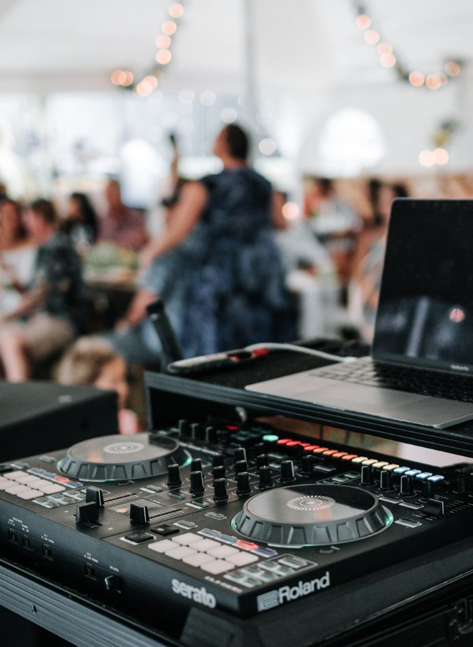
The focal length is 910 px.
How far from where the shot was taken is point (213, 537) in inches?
34.2

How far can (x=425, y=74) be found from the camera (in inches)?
257

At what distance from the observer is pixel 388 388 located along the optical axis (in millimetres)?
1137

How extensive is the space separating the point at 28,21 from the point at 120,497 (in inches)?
167

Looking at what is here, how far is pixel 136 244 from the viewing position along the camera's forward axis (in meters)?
4.70

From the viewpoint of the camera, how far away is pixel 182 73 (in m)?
5.73

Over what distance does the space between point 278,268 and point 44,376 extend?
1243 millimetres

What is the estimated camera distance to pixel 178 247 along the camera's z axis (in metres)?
3.82

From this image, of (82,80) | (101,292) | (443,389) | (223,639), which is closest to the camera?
(223,639)

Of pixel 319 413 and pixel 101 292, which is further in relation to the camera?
pixel 101 292

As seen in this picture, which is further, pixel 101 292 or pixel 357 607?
pixel 101 292

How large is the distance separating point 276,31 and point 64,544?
5.09m

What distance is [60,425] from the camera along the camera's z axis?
1.60 meters

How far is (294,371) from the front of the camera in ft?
4.34

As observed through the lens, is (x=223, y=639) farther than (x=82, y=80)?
No

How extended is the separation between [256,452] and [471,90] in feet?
20.5

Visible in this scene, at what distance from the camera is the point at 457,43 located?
6.03 meters

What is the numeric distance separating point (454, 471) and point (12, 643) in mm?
745

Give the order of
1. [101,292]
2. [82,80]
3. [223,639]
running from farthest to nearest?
[82,80] > [101,292] > [223,639]

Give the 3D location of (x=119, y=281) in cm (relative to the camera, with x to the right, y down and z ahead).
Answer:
(-56, -20, 446)

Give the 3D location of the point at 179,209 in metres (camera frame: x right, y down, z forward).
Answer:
(-0.23, -0.47, 3.79)

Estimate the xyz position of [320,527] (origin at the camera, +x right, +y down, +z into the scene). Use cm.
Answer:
(8, 19, 84)

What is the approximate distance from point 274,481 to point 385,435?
0.14 metres
